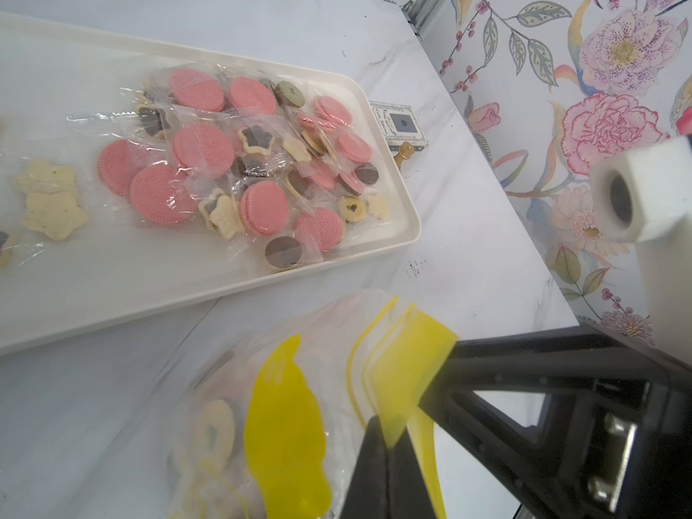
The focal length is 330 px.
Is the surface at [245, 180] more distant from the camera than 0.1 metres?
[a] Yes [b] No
a
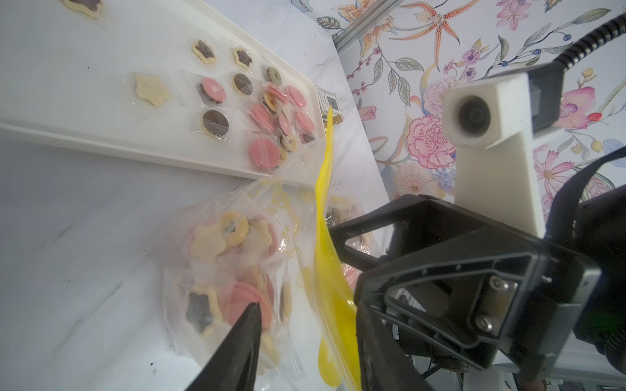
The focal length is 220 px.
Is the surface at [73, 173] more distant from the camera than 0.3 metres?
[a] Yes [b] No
b
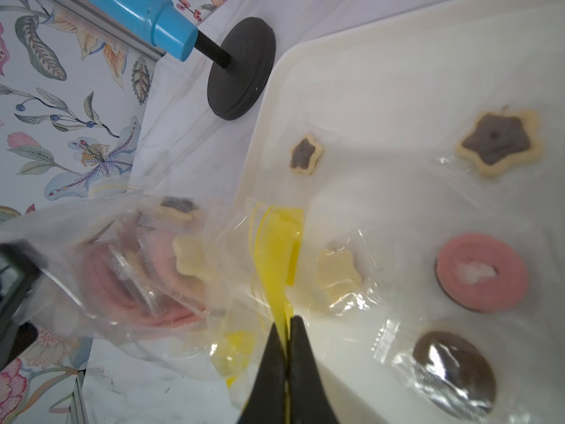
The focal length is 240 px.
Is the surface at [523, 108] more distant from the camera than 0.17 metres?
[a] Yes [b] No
b
